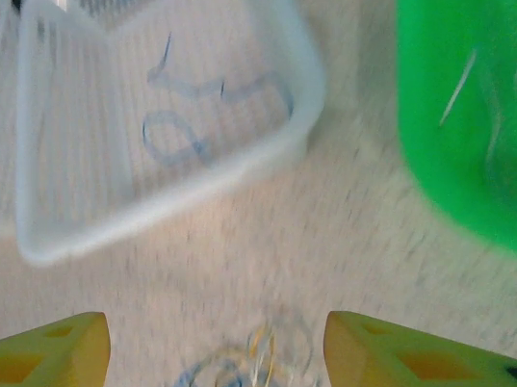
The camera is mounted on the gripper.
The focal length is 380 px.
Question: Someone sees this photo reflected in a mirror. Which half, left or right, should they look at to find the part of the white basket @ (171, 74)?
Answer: right

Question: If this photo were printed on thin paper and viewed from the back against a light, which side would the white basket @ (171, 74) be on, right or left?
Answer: right

